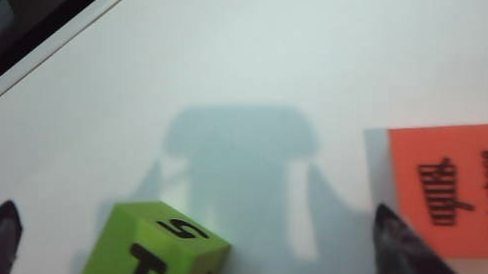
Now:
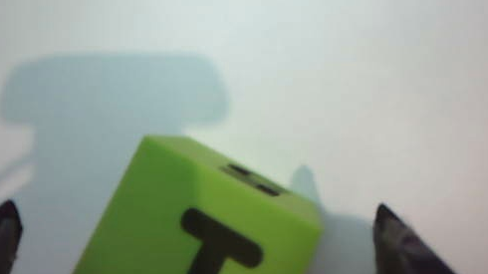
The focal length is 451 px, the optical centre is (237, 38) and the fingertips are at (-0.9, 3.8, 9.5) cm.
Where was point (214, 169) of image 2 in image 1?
[150, 224]
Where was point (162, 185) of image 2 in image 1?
[121, 231]
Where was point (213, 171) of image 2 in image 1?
[148, 225]
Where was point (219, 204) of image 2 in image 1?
[148, 242]
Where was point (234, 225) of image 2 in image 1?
[155, 253]
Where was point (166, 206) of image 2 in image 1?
[120, 242]
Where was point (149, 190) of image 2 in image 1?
[114, 233]
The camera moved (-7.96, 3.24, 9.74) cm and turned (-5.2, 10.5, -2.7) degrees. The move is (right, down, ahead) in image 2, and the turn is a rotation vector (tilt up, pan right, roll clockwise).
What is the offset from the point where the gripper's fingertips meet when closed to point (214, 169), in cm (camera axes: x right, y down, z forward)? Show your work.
Same point in image 1: (150, 224)
Lens distortion: small
Without the rotation = (150, 224) rotated by (5.2, -10.5, 2.7) degrees = (56, 180)
Shift in x = 56 - 214 = -158 px
Pixels from centre = 56 - 237 = -181 px
Depth = (focal length * move right - pixels from centre * move ahead) / shift = (451 * (-7.96) - (-181) * 9.74) / (-158) = (-3589.96 - (-1762.94)) / (-158) = -1827.02 / (-158) = 11.6 cm
Right of the camera = (x - centre x) * depth / focal length = (214 - 237) * 11.6 / 451 = -0.6 cm
Down from the camera = (y - centre y) * depth / focal length = (169 - 38) * 11.6 / 451 = 3.4 cm
Offset = (right, down, depth) - fingertips = (-0.6, 3.4, 11.6) - (-0.9, 3.8, 9.5) = (0.3, -0.4, 2.1) cm
Is that point where the fingertips would close? no
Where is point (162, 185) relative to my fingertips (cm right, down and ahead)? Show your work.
Same point in image 1: (121, 231)
Lens distortion: small
Without the rotation = (121, 231) rotated by (5.2, -10.5, 2.7) degrees = (25, 188)
Shift in x = 25 - 162 = -137 px
Pixels from centre = 25 - 237 = -212 px
Depth = (focal length * move right - pixels from centre * move ahead) / shift = (451 * (-7.96) - (-212) * 9.74) / (-137) = (-3589.96 - (-2064.88)) / (-137) = -1525.08 / (-137) = 11.1 cm
Right of the camera = (x - centre x) * depth / focal length = (162 - 237) * 11.1 / 451 = -1.8 cm
Down from the camera = (y - centre y) * depth / focal length = (185 - 38) * 11.1 / 451 = 3.6 cm
Offset = (right, down, depth) - fingertips = (-1.8, 3.6, 11.1) - (-0.9, 3.8, 9.5) = (-0.9, -0.2, 1.6) cm
Is that point where the fingertips would close? no
